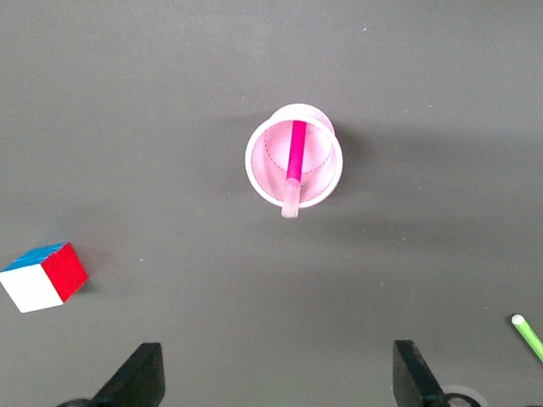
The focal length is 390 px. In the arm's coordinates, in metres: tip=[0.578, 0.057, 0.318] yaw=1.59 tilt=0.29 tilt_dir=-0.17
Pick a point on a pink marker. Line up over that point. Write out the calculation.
Pink marker: pixel (295, 164)
Spot straight below the gripper: (308, 181)
Error right in the image: about -0.012 m
Error up in the image: about 0.024 m
Image right, in the arm's axes = (cos(yaw), sin(yaw)) = (cos(1.59), sin(1.59)) = (-0.019, 1.000)
Image up, in the arm's axes = (-sin(yaw), cos(yaw)) = (-1.000, -0.019)
Move = error right * image right + error up * image up = -0.012 * (-0.019, 1.000) + 0.024 * (-1.000, -0.019) = (-0.024, -0.012) m
Target = tip + move = (0.578, 0.057) + (-0.024, -0.012) = (0.554, 0.045) m
Length of the move = sqrt((-0.024)^2 + (-0.012)^2) = 0.027 m
Lined up before moving (within 0.02 m)? 0.027 >= 0.02, so no
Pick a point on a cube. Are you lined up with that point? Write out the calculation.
Cube: pixel (44, 277)
Spot straight below the gripper: (308, 181)
Error right in the image: about -0.325 m
Error up in the image: about -0.116 m
Image right, in the arm's axes = (cos(yaw), sin(yaw)) = (cos(1.59), sin(1.59)) = (-0.019, 1.000)
Image up, in the arm's axes = (-sin(yaw), cos(yaw)) = (-1.000, -0.019)
Move = error right * image right + error up * image up = -0.325 * (-0.019, 1.000) + (-0.116) * (-1.000, -0.019) = (0.122, -0.323) m
Target = tip + move = (0.578, 0.057) + (0.122, -0.323) = (0.700, -0.266) m
Length of the move = sqrt(0.122^2 + (-0.323)^2) = 0.345 m
Lined up (within 0.02 m)? 0.345 >= 0.02, so no
